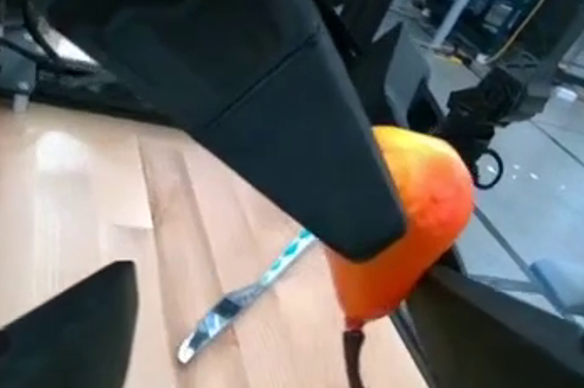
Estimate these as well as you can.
To be aimed dead at the knife @ (221, 316), I should move in my camera view down.
The z-distance from the camera to the knife @ (221, 316) is 39 cm.
Aligning the TCP with the knife @ (221, 316) requires a shift to the left.
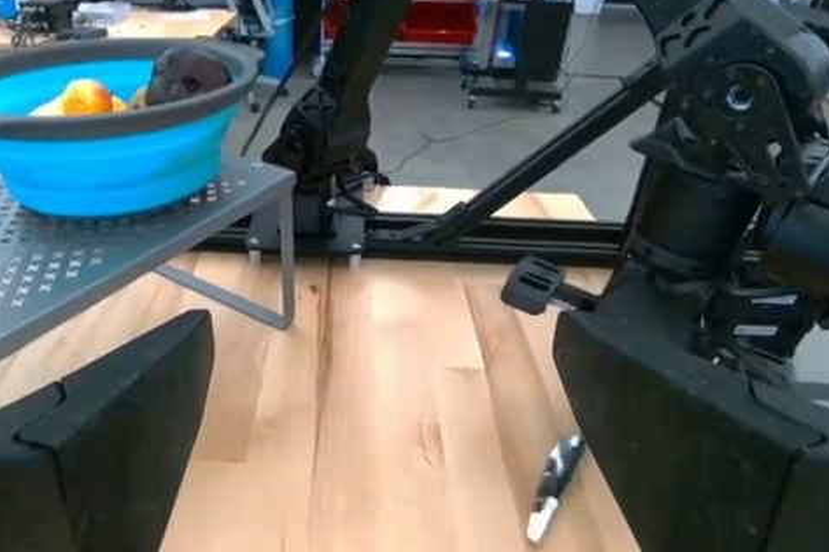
To be aimed dead at the small orange fruit @ (85, 99), I should move in my camera view up.
The z-distance from the camera to the small orange fruit @ (85, 99) is 35 cm.
Aligning the TCP with the small orange fruit @ (85, 99) requires a shift to the left.
